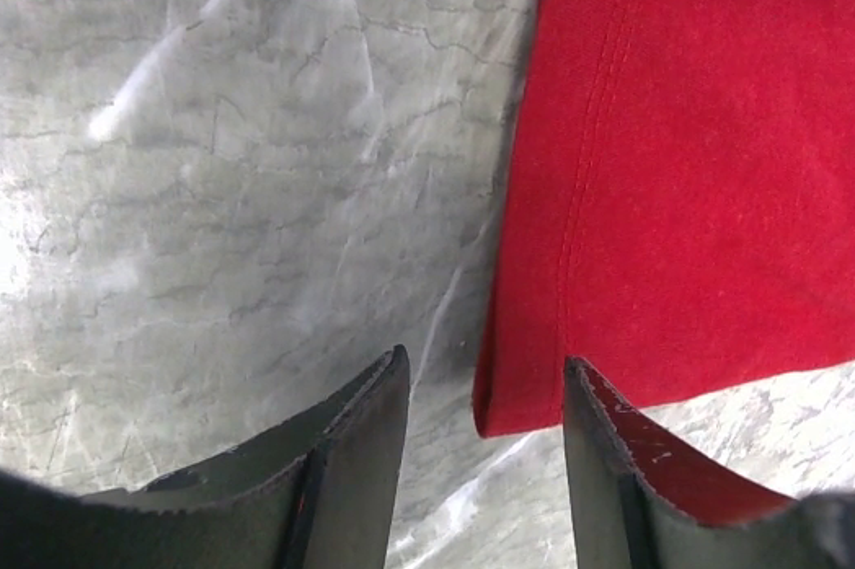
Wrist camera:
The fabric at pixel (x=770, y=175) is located 10.0 cm from the end effector's fingertips.
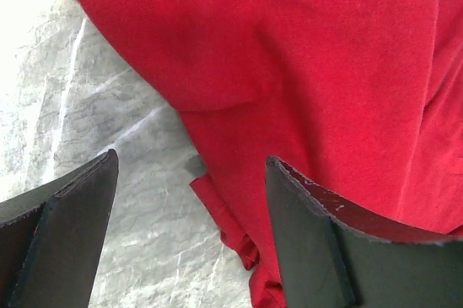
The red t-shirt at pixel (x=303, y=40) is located 9.1 cm from the end effector's fingertips.
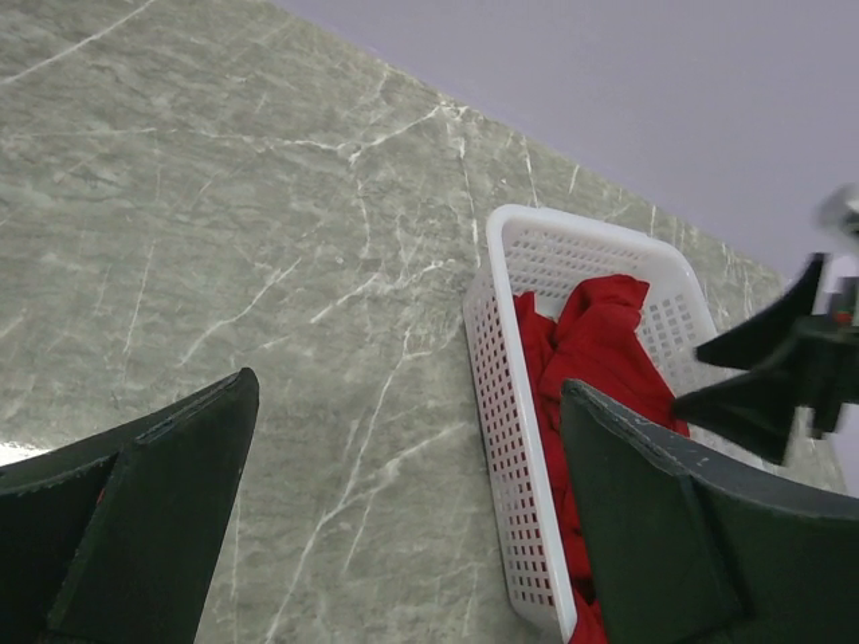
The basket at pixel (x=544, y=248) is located 35.3 cm from the end effector's fingertips.
